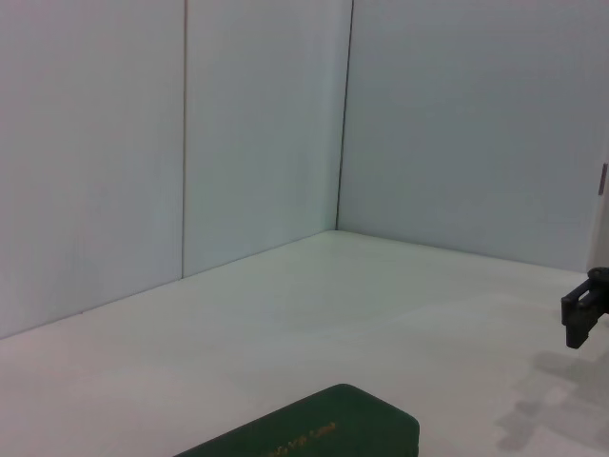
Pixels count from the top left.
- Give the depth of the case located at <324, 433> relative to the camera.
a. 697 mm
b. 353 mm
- b
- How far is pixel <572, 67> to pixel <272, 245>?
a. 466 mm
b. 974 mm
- a
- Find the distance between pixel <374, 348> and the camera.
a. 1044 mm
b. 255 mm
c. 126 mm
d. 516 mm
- d
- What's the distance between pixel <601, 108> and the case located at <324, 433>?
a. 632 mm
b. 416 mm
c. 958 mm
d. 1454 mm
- a
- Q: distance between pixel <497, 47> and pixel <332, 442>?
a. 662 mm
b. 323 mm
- a
